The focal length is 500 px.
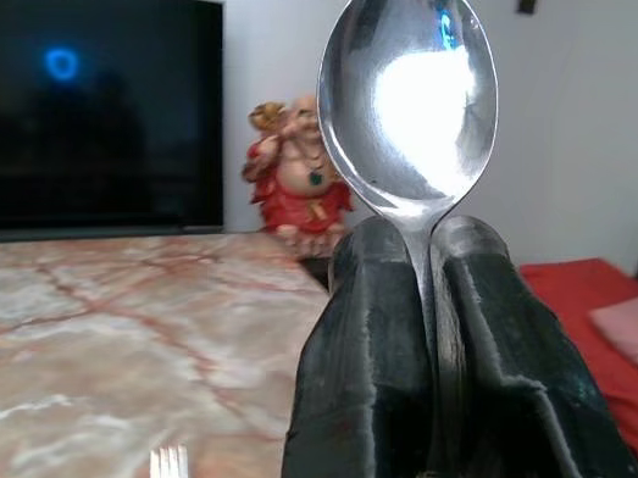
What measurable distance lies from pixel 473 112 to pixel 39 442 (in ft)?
1.284

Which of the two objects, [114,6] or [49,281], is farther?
[114,6]

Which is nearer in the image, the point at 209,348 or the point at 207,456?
the point at 207,456

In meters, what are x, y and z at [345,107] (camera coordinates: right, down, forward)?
(0.006, -0.028, 0.104)

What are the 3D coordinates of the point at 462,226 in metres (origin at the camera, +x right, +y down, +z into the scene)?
(0.025, -0.002, 0.083)

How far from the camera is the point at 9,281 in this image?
2.109 feet

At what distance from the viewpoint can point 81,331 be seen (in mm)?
525

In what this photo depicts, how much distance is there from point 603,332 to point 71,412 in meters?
0.843

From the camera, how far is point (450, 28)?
0.341 ft

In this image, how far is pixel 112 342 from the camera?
1.662ft

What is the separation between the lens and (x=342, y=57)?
4.11 inches

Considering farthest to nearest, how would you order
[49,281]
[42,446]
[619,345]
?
[619,345], [49,281], [42,446]

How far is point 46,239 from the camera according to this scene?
0.882m

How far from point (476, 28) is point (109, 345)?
487 mm

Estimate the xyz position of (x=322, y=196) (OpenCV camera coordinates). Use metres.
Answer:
(0.011, -0.110, 1.298)

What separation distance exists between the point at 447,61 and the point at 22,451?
0.390 metres

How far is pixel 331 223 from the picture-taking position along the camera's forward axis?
131.0 centimetres

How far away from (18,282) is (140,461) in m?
0.397

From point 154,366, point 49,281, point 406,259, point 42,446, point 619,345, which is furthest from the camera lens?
point 619,345

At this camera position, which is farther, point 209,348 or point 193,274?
point 193,274

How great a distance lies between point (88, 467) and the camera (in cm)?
34.3

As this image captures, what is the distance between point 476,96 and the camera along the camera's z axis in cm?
10.3

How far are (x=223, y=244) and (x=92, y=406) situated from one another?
1.544ft
